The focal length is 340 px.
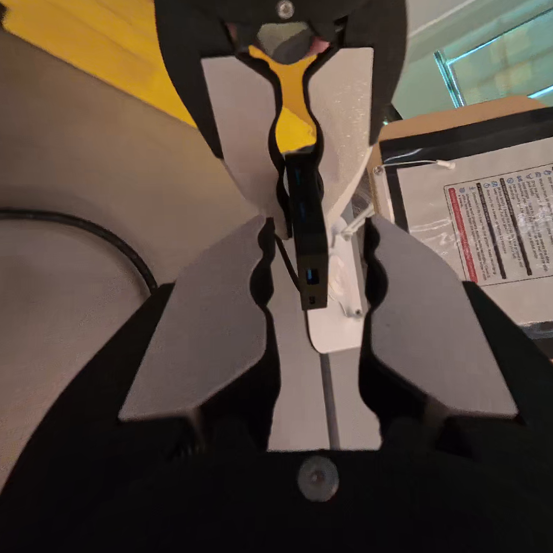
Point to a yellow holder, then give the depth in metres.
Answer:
(77, 6), 0.228 metres

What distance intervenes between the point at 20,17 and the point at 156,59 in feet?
0.275

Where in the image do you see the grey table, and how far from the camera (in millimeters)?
(24, 339), 236 millimeters

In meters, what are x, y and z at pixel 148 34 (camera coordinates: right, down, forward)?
(-0.091, -0.178, 0.247)

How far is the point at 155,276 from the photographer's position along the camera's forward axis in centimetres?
30.9

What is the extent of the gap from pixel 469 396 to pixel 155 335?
0.222 feet

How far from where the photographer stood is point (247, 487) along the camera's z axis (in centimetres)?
5.4

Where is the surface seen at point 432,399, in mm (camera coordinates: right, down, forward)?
(30, 23, 64)

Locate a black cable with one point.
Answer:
(99, 228)

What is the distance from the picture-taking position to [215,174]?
386mm

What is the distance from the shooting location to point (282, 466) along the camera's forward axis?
56 millimetres

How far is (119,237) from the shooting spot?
292 millimetres

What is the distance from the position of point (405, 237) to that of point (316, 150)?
7.2 cm

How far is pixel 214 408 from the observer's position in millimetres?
70

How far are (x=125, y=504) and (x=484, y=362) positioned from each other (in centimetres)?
6.7

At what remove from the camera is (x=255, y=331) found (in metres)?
0.082

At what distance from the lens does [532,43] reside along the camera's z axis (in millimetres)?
3332

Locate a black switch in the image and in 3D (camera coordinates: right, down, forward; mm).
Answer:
[308,241], at (13, -15, 132)
